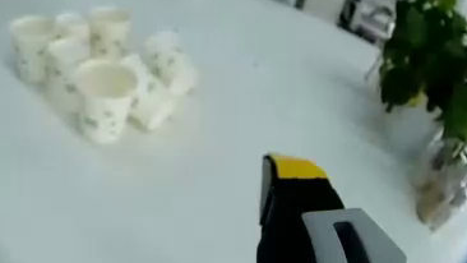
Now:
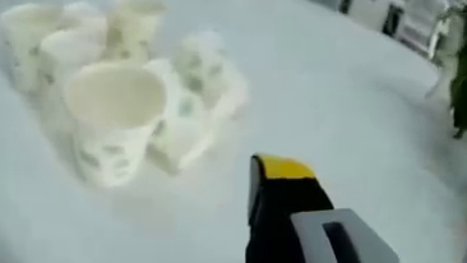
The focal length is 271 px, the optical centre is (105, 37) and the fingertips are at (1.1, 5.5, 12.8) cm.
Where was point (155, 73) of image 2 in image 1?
[129, 67]
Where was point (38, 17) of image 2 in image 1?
[40, 28]
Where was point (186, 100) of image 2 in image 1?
[151, 83]
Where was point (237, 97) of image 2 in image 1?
[188, 81]
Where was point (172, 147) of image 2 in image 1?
[143, 115]
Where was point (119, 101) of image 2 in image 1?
[106, 85]
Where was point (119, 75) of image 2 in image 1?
[106, 69]
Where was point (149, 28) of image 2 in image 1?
[121, 32]
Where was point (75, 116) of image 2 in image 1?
[84, 95]
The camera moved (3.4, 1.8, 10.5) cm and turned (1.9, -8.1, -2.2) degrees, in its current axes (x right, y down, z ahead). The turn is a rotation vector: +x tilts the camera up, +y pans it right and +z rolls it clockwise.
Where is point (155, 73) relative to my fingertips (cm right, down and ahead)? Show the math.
In image 1: (129, 67)
Lens distortion: small
Without the rotation = (129, 67) rotated by (-1.9, 8.1, 2.2) degrees = (167, 79)
Parallax in x = 167 − 155 = 12 px
Pixels from centre = 167 − 105 = 62 px
Depth = (focal length × move right − pixels from centre × move ahead) ÷ parallax = (271 × 3.4 − 62 × 10.5) ÷ 12 = (921.4 − 651) ÷ 12 = 270.4 ÷ 12 = 22.5 cm
Right of the camera = (x − centre x) × depth ÷ focal length = (155 − 105) × 22.5 ÷ 271 = 4.2 cm
Down from the camera = (y − centre y) × depth ÷ focal length = (73 − 37) × 22.5 ÷ 271 = 3.0 cm
Offset = (right, down, depth) − fingertips = (4.2, 3.0, 22.5) − (1.1, 5.5, 12.8) = (3.1, -2.5, 9.7) cm
Between the fingers? no
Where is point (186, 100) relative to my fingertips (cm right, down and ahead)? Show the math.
In image 1: (151, 83)
Lens distortion: small
Without the rotation = (151, 83) rotated by (-1.9, 8.1, 2.2) degrees = (190, 97)
Parallax in x = 190 − 186 = 4 px, too small to triangulate
Depth ≈ 21.6 cm
Right of the camera ≈ 6.8 cm
Down from the camera ≈ 5.2 cm
Offset = (right, down, depth) − fingertips = (6.8, 5.2, 21.6) − (1.1, 5.5, 12.8) = (5.7, -0.3, 8.8) cm
Between the fingers? no
